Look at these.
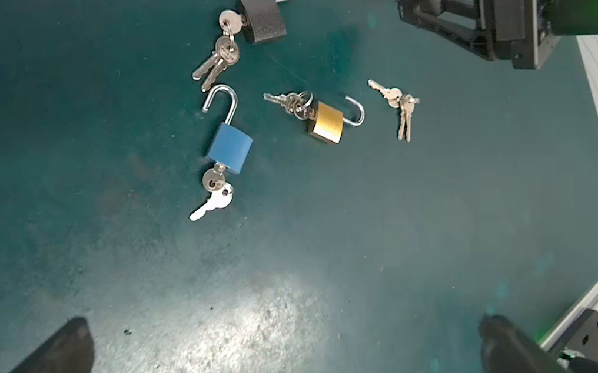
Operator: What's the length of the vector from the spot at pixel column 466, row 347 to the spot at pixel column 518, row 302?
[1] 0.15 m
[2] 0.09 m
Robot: [2] 0.09 m
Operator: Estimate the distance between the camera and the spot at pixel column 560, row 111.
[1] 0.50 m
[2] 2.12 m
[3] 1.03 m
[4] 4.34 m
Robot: [1] 0.50 m
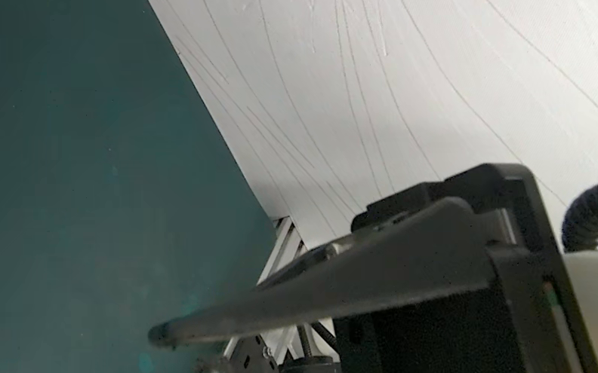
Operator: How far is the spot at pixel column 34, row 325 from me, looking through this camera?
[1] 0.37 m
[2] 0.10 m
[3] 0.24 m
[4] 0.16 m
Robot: [1] 0.37 m
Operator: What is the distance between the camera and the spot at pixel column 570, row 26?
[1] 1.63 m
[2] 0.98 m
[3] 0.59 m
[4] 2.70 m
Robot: [3] 0.59 m
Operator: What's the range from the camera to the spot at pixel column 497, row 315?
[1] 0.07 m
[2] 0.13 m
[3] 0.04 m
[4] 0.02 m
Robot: [2] 0.13 m
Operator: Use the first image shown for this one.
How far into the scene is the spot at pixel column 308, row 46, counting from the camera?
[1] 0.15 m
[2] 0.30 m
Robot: [2] 0.30 m
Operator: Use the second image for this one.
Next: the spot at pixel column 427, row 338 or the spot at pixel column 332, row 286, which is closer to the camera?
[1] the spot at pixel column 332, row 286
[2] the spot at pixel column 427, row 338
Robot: [1] the spot at pixel column 332, row 286
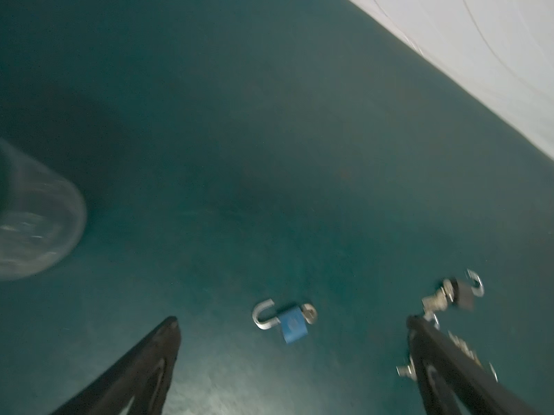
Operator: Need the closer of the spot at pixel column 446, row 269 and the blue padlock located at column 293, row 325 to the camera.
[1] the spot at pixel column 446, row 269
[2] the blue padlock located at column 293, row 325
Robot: [2] the blue padlock located at column 293, row 325
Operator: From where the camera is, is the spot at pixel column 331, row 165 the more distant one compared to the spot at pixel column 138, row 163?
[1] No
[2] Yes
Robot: [2] Yes
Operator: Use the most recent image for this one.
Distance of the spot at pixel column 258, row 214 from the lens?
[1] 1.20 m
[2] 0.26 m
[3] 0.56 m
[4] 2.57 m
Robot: [2] 0.26 m
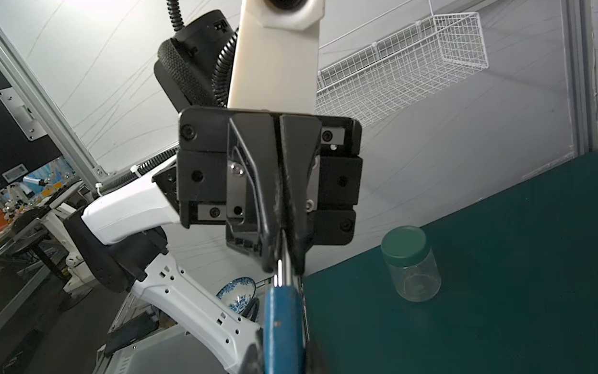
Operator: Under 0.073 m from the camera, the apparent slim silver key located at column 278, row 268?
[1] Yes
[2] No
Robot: [2] No
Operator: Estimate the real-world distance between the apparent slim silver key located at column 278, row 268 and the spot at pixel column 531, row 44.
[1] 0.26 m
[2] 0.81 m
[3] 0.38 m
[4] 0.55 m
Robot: [2] 0.81 m
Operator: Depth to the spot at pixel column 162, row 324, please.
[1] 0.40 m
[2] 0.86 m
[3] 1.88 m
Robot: [2] 0.86 m
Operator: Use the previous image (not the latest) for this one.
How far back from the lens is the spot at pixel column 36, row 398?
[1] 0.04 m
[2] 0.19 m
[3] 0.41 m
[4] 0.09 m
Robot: [2] 0.19 m
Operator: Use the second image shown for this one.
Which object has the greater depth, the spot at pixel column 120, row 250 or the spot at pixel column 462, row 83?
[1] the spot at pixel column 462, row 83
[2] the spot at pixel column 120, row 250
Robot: [1] the spot at pixel column 462, row 83
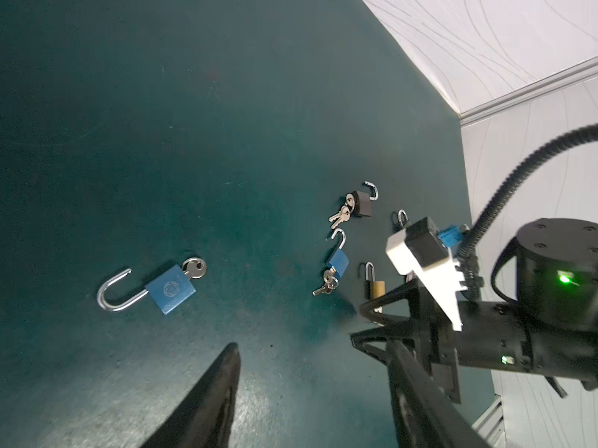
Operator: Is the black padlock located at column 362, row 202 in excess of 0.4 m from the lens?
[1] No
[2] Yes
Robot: [1] No
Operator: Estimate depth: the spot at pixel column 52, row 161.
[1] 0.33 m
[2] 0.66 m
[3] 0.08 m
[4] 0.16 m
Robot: [4] 0.16 m
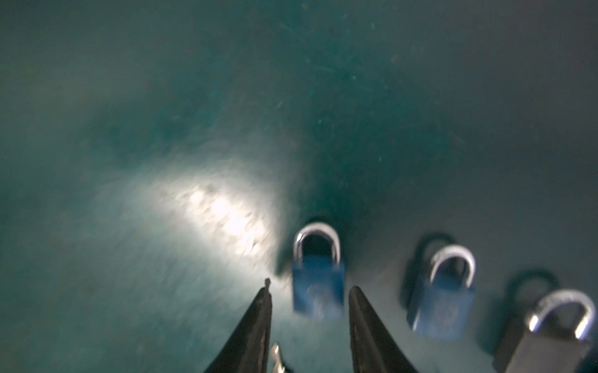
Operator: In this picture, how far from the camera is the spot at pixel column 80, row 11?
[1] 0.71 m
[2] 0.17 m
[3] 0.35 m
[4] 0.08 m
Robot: [4] 0.08 m
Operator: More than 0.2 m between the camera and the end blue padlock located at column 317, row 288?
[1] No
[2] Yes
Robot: [1] No
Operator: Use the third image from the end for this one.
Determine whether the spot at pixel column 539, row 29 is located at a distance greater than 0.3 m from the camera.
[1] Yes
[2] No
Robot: [1] Yes
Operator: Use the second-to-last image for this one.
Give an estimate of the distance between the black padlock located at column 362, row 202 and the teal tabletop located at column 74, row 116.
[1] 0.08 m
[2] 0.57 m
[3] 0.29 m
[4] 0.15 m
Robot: [3] 0.29 m
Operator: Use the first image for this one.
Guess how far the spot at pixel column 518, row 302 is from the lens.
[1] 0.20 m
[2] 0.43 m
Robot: [2] 0.43 m
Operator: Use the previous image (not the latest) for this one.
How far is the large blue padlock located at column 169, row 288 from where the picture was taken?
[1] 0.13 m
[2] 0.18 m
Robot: [2] 0.18 m
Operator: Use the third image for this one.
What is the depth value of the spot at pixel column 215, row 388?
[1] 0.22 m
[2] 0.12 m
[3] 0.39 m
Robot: [1] 0.22 m
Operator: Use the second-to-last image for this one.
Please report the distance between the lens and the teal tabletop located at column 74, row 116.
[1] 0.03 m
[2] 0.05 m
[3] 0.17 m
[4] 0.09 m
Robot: [3] 0.17 m
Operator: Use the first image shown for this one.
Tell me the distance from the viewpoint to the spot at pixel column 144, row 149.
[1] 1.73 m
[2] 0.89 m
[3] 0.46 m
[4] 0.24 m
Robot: [4] 0.24 m
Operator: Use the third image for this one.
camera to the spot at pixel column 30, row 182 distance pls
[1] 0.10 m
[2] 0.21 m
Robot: [2] 0.21 m
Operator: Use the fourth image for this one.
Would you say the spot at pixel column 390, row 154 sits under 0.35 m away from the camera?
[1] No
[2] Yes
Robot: [1] No
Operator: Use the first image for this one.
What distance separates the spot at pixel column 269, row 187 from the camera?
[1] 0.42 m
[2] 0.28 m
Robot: [2] 0.28 m
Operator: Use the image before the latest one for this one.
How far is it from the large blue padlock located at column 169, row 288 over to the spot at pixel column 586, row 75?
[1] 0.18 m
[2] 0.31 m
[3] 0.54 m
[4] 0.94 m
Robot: [4] 0.94 m
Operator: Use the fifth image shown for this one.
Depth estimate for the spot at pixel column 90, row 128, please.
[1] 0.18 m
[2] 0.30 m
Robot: [1] 0.18 m
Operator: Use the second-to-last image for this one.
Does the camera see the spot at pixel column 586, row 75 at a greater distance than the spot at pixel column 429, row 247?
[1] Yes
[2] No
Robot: [1] Yes
